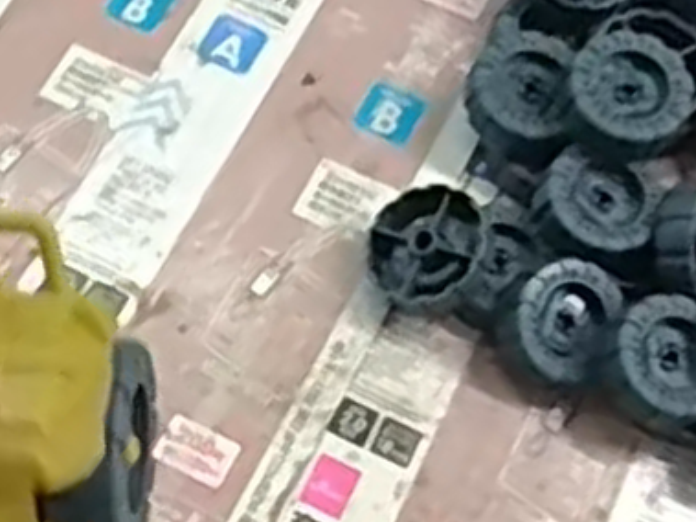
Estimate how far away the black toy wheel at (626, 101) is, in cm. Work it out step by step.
Edges: (568, 91), (695, 91)
Real span ≈ 4.1 cm
Span in the image = 695 - 568 = 127 px
Focal length ≈ 1270 px
Depth = focal length · real span / span in the image = 1270 · 4.1 / 127 = 41.0 cm
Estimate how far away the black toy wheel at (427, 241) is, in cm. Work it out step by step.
Edges: (427, 184), (427, 315)
Real span ≈ 4.1 cm
Span in the image = 315 - 184 = 131 px
Depth = focal length · real span / span in the image = 1270 · 4.1 / 131 = 39.7 cm
